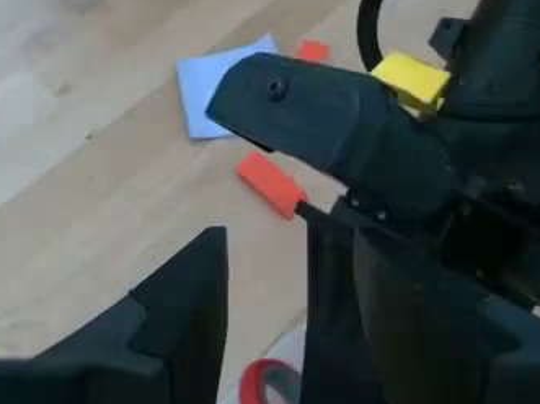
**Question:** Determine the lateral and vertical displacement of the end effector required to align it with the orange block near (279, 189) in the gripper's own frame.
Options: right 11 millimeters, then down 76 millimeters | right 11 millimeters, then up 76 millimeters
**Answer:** right 11 millimeters, then down 76 millimeters

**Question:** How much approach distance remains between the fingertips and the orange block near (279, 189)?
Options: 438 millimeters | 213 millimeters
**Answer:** 213 millimeters

